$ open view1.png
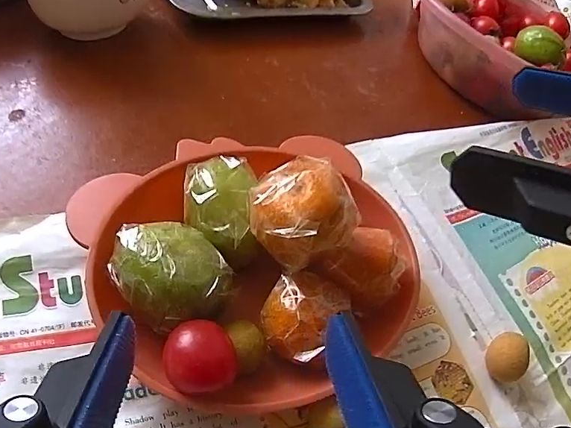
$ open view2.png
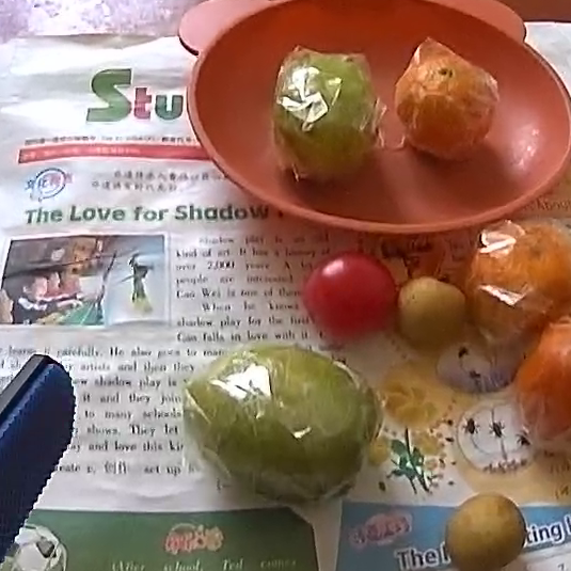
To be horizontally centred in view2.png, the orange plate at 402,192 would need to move left.
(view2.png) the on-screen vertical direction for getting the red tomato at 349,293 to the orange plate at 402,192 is up
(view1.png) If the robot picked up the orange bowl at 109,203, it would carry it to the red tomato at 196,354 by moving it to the right in the frame.
